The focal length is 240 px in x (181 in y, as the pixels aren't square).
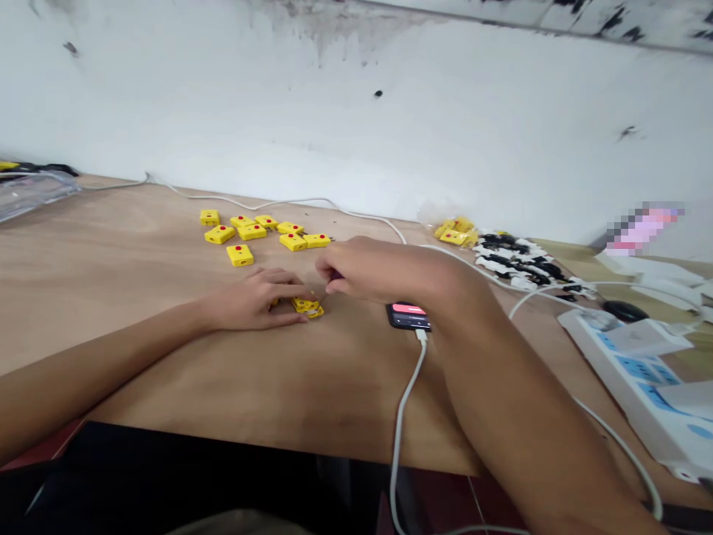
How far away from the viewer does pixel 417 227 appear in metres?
0.63

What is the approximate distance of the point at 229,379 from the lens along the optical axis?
8.84 inches

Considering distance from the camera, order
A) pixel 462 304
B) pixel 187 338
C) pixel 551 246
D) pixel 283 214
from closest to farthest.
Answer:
pixel 462 304, pixel 187 338, pixel 283 214, pixel 551 246

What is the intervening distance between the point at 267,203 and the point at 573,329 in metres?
0.66

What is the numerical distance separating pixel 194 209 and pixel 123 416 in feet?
1.59

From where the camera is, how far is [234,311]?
0.24 m

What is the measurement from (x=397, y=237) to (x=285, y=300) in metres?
0.34

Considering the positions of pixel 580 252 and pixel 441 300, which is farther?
pixel 580 252

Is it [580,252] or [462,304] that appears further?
[580,252]

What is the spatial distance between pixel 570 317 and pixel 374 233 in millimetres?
374

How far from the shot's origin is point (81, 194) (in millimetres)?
430

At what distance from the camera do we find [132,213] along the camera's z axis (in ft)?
1.36

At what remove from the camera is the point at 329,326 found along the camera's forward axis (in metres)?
0.31

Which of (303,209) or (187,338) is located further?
(303,209)

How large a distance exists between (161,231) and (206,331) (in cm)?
31.6

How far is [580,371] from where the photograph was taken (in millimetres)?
375

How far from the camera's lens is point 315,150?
52.3cm

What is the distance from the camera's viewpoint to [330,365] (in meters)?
0.27

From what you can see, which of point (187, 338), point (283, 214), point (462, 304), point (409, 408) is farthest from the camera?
point (283, 214)

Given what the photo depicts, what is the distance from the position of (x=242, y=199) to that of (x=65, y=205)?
361mm

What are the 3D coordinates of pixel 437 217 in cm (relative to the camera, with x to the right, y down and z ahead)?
(20.0, -16.9, 65.2)

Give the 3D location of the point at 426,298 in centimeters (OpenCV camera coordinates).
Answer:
(4.1, 2.5, 15.6)

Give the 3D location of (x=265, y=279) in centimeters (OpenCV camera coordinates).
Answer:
(-11.3, 2.0, 27.7)
